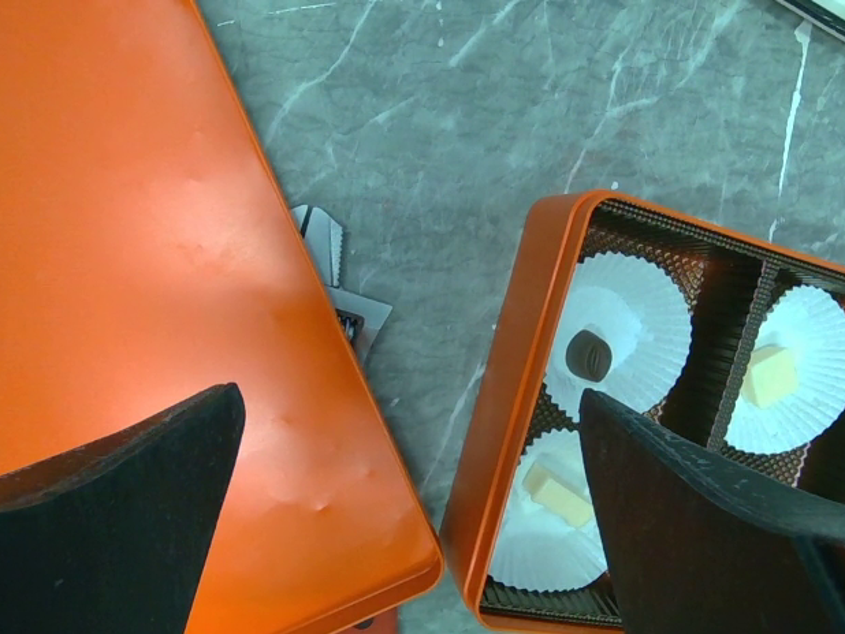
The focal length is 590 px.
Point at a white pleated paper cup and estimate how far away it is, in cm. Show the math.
Location: (806, 327)
Edge pixels: (776, 453), (827, 292)
Span in pixels = sqrt((827 - 776)^2 + (453 - 292)^2) = 169 px
Actual span ≈ 9.0 cm
Distance = focal length * actual span / span in pixels = 590 * 9.0 / 169 = 31.4 cm
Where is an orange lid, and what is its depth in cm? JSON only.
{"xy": [85, 279], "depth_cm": 25.1}
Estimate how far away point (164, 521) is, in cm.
10.7
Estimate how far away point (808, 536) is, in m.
0.061
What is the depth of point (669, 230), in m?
0.267
